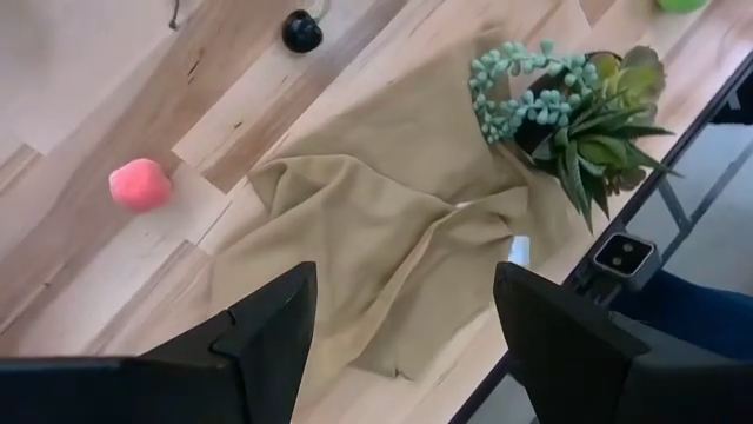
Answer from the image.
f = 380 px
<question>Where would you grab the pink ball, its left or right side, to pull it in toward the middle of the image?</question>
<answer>Right</answer>
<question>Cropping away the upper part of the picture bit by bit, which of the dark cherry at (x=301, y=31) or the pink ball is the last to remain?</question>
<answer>The pink ball</answer>
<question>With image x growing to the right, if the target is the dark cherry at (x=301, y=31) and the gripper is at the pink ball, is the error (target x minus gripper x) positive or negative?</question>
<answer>Positive</answer>
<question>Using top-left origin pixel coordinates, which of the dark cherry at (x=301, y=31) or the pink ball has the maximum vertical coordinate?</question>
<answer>The pink ball</answer>
